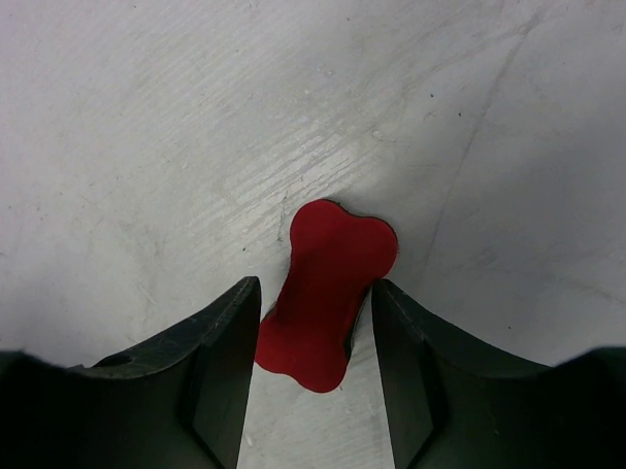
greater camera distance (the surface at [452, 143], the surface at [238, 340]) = the surface at [452, 143]
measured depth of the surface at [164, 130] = 0.17 metres
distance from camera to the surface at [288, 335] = 0.16 metres
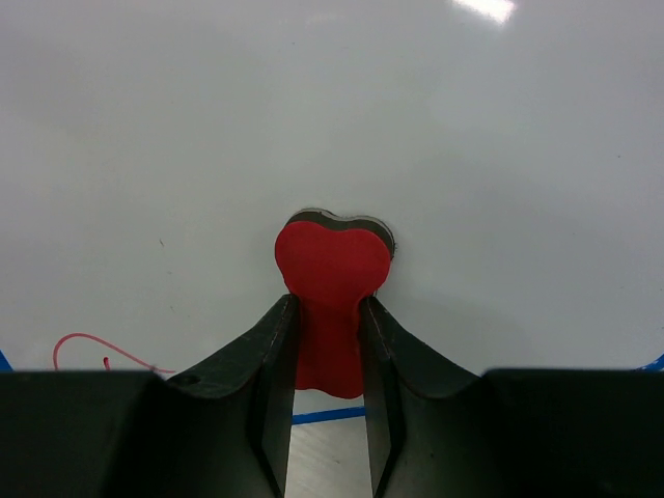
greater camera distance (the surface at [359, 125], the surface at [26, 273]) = the surface at [26, 273]
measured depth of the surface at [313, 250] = 0.13 metres
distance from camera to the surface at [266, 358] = 0.09 metres
